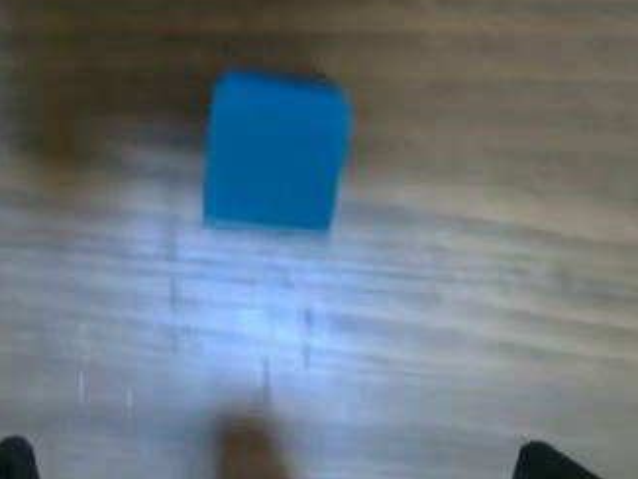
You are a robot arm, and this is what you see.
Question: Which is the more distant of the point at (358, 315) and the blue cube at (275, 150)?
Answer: point at (358, 315)

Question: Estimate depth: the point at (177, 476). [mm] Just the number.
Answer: 183

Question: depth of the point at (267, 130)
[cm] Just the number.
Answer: 12.8

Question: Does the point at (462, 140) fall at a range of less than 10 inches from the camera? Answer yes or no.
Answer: Yes

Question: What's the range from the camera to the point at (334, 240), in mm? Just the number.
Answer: 162

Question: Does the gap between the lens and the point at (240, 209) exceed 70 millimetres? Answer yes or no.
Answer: Yes

